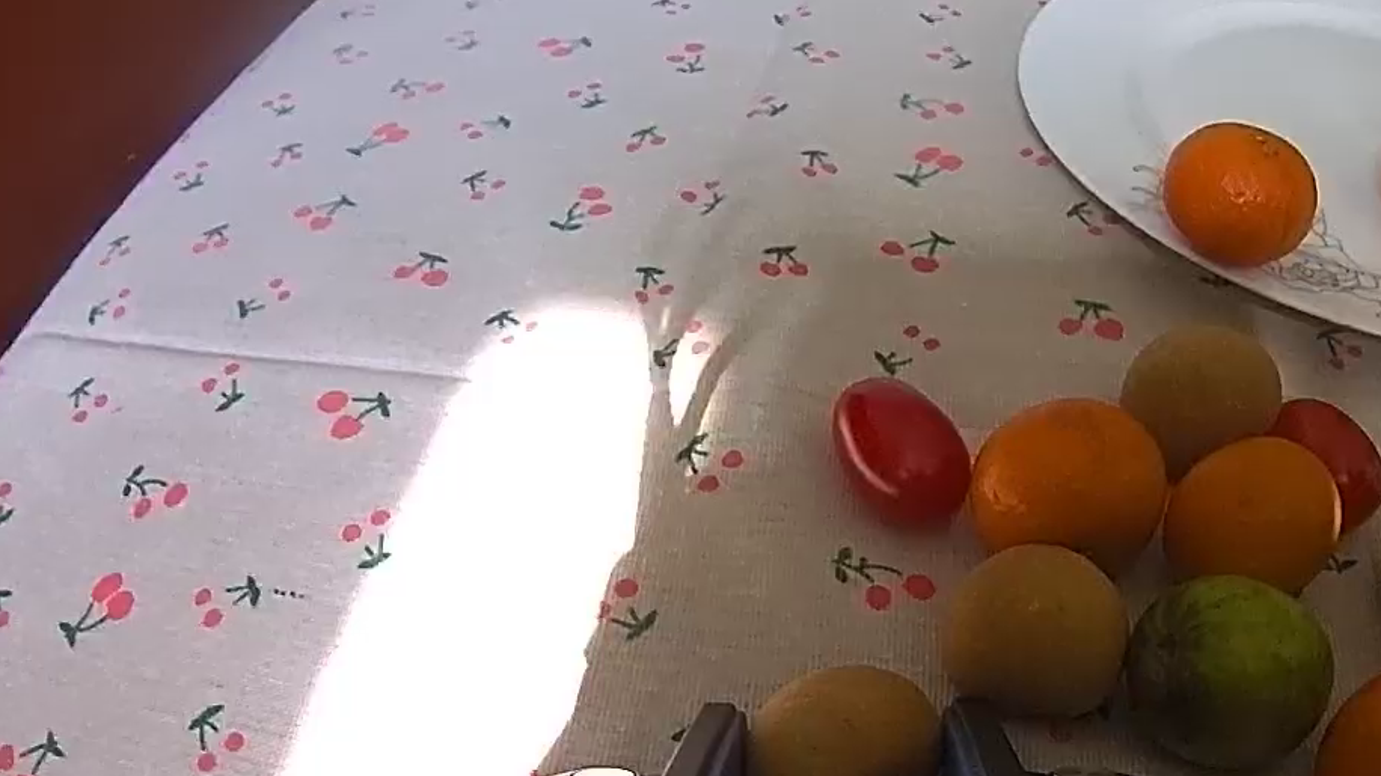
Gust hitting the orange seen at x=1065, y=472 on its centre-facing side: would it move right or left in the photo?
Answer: right
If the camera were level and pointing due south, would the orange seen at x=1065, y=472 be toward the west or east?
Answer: west
